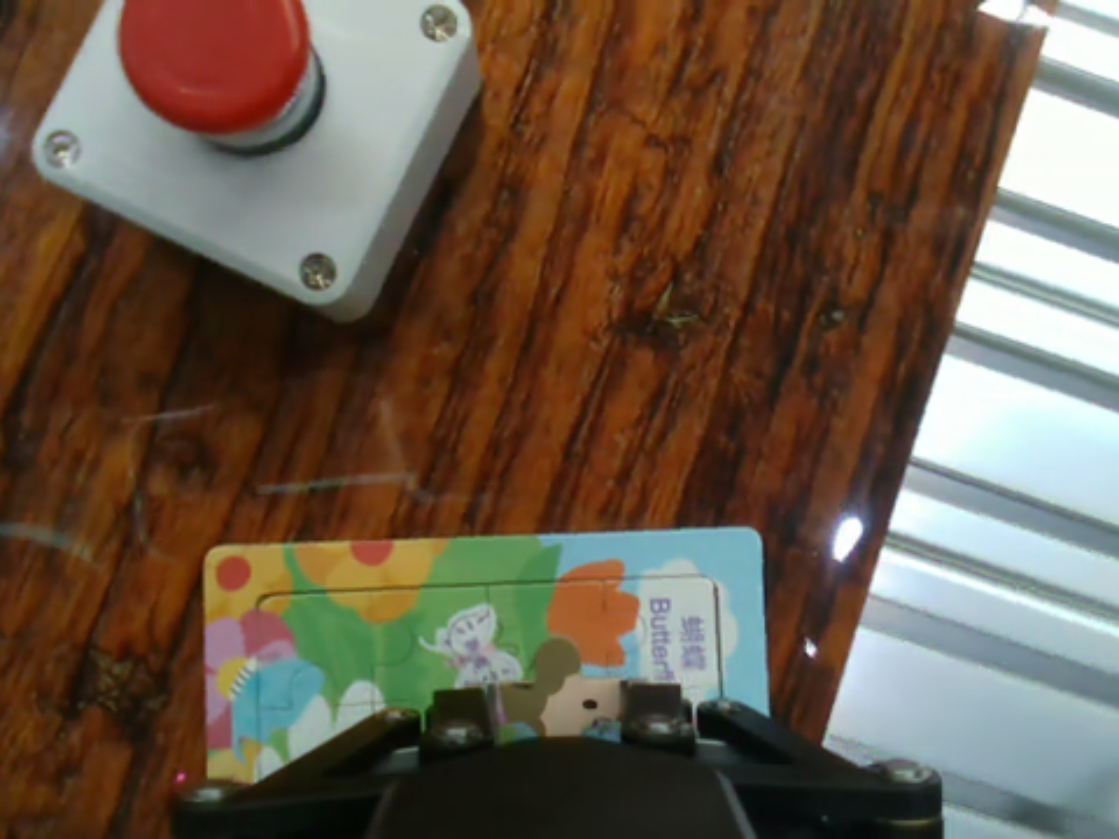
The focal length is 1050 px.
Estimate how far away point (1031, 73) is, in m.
0.302
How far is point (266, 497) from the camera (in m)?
0.286
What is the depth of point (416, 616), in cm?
28.0
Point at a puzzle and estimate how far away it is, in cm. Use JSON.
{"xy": [353, 625], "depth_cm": 27.9}
